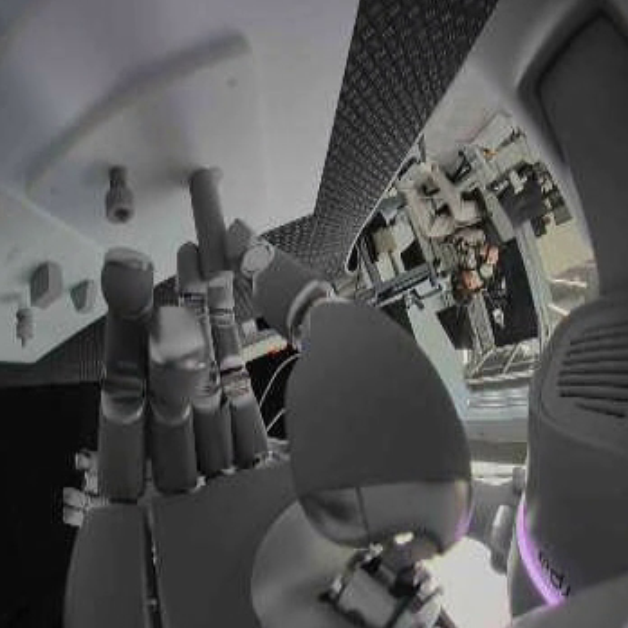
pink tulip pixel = not visible
farther from lens, the spot at (224, 64) or the spot at (141, 239) = the spot at (141, 239)
short peg position in the image = (121, 195)
